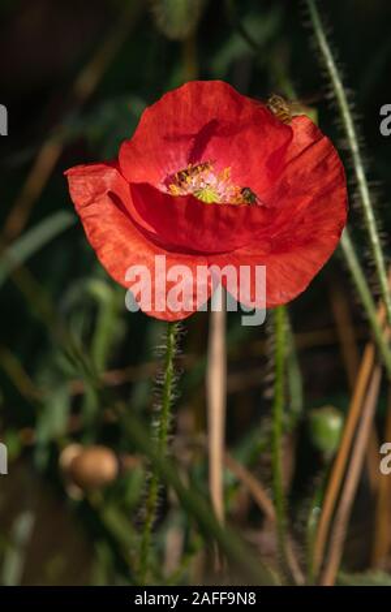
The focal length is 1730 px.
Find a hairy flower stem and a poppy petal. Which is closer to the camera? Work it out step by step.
Hairy flower stem: pixel (279, 426), depth ~ 48.7 cm
Poppy petal: pixel (133, 245), depth ~ 40.8 cm
Comparison: 40.8 < 48.7
Closer to the camera: poppy petal
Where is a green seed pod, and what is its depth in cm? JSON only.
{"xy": [326, 429], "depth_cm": 51.8}
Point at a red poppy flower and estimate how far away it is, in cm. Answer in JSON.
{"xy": [215, 195], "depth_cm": 44.4}
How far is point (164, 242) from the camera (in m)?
0.419
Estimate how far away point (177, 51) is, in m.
0.625
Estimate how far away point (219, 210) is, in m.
0.407
